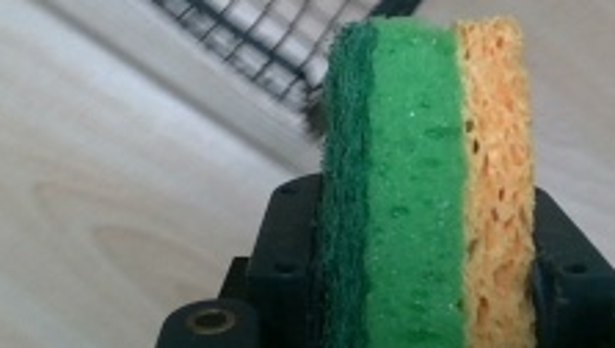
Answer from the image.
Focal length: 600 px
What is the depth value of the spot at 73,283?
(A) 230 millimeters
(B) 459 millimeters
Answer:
A
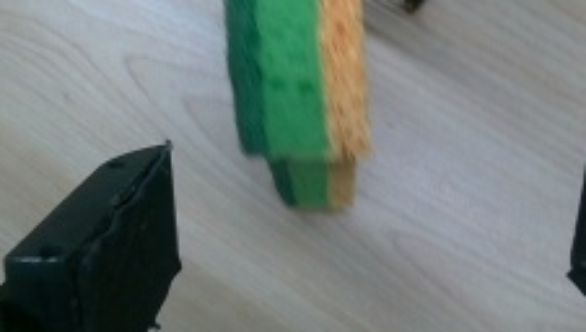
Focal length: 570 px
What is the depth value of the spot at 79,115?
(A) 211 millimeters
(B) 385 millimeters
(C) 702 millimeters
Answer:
A
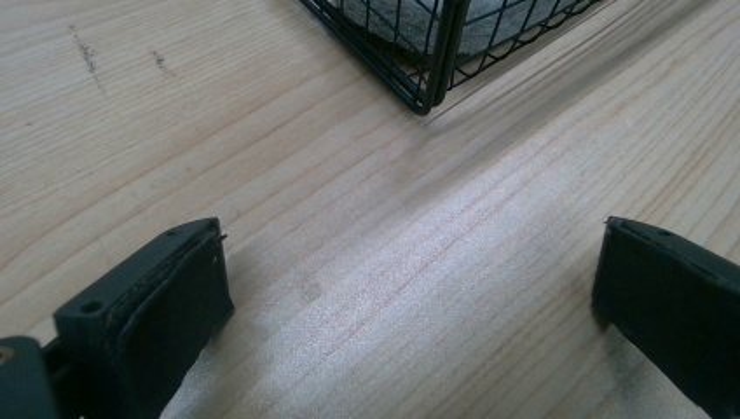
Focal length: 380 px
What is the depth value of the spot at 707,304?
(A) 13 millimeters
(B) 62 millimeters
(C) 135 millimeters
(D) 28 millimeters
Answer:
B
